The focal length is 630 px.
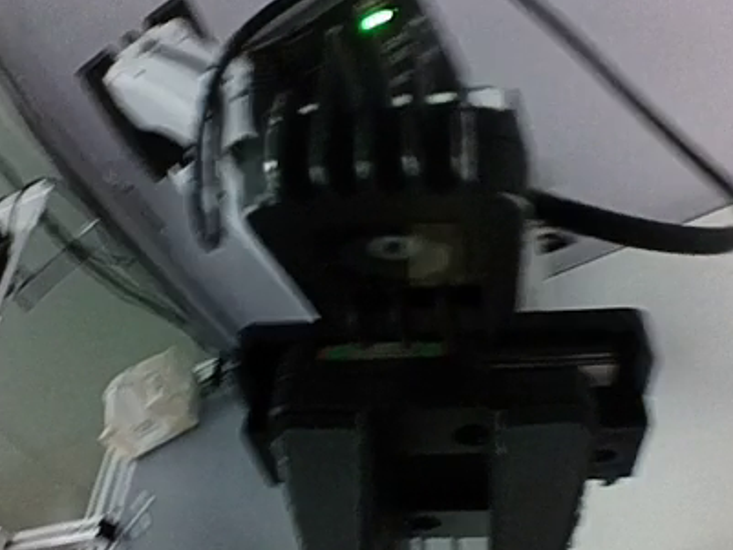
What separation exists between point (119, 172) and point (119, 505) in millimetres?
426

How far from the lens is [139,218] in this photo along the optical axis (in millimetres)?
671

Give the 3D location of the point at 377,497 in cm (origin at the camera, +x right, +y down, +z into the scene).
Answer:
(0.2, 4.6, 12.5)

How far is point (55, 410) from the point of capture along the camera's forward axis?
4.663 ft

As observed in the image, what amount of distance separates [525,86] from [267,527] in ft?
1.624

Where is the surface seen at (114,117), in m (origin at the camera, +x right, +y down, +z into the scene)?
(-0.181, -0.113, 0.420)

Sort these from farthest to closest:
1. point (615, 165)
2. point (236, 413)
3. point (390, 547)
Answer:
point (236, 413), point (615, 165), point (390, 547)

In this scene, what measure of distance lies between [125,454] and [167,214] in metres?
0.349

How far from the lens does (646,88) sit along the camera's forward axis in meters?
0.542

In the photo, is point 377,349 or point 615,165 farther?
point 615,165

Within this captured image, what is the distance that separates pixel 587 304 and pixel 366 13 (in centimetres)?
49.4

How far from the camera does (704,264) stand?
0.549 meters

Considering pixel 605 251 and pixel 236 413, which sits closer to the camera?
pixel 605 251

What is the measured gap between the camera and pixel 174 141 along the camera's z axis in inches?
16.83

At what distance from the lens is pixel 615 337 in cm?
13.7

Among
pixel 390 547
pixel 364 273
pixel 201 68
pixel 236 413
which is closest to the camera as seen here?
pixel 364 273

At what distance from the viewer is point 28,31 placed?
0.542 meters

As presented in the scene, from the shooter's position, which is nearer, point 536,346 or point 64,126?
point 536,346

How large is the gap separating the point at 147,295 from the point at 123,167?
0.548 feet

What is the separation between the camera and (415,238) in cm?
8.4

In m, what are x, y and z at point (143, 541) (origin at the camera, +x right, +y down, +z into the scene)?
(-0.272, 0.313, 0.676)

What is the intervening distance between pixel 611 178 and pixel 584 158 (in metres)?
0.038

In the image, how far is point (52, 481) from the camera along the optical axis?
161.3cm
